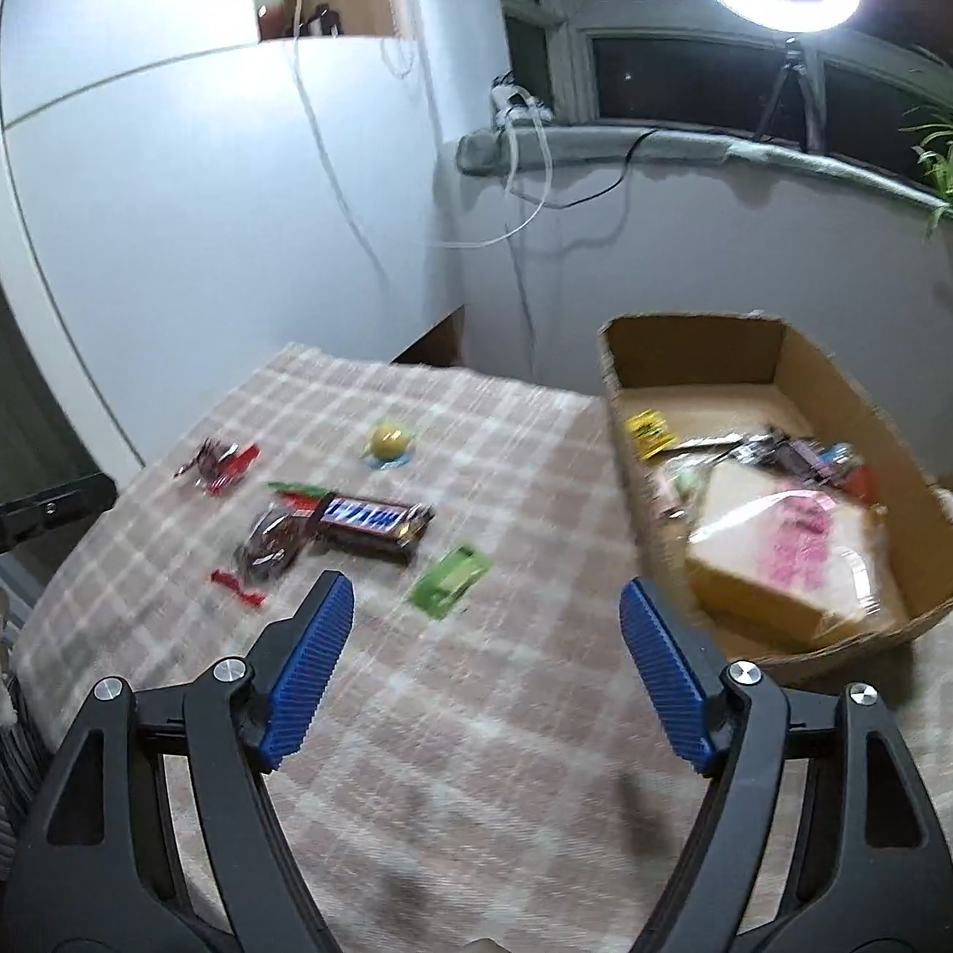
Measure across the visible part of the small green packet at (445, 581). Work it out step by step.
Actual size ≈ 4.5 cm
Opposite edges: (420, 609), (476, 549)
Apparent size = √((476 - 420)² + (609 - 549)²) = 82 px
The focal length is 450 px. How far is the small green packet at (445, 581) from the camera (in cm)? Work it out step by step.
Distance from the camera = focal length · actual size / apparent size = 450 · 4.5 / 82 = 24.7 cm
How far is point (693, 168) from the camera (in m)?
0.465
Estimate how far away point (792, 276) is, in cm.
48.2
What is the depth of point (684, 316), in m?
0.299
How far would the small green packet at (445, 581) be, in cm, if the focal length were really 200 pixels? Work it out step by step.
Distance from the camera = focal length · actual size / apparent size = 200 · 4.5 / 82 = 11.0 cm
